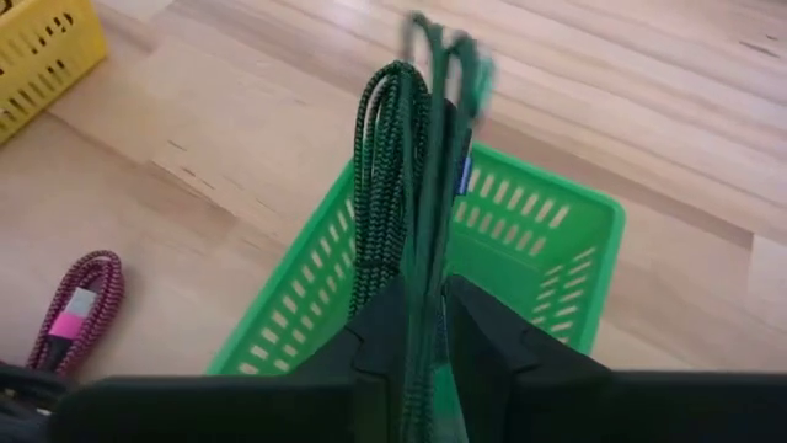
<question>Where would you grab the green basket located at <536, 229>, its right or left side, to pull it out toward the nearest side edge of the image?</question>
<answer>right</answer>
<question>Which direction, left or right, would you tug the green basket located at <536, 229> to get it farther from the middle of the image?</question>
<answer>right</answer>
